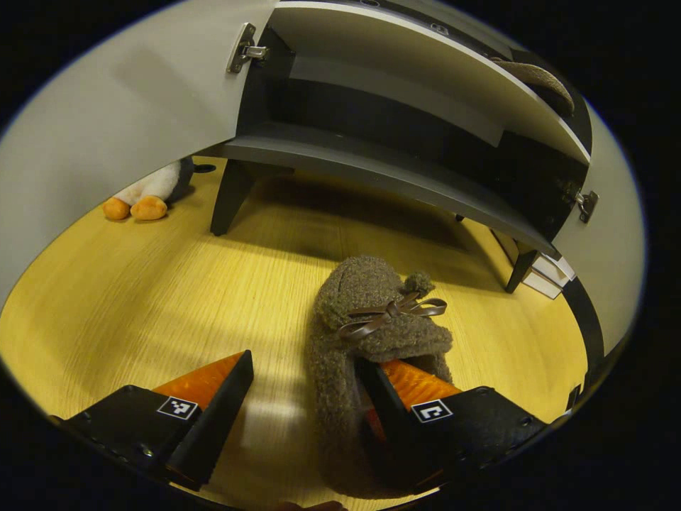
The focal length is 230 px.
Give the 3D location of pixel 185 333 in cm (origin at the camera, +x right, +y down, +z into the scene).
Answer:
(-11.8, 6.9, 13.5)

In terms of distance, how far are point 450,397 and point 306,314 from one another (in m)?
0.139

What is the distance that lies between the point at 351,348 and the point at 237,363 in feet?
0.212

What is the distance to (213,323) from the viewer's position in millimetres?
151

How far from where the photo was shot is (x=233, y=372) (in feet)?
0.305

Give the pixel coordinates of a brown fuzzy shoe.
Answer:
(362, 333)

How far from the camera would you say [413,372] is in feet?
0.339

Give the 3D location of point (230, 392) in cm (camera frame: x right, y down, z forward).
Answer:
(-5.1, 7.5, 8.1)

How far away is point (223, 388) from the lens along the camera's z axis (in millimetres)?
76

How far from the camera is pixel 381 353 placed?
0.108 meters

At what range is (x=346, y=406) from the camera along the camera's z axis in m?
0.095

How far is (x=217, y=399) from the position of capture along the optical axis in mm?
66

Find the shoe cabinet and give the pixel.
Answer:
(375, 169)

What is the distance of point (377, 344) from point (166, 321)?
0.527 ft

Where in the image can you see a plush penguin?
[148, 199]

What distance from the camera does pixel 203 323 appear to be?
14.7cm

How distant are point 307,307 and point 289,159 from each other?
14.3 cm
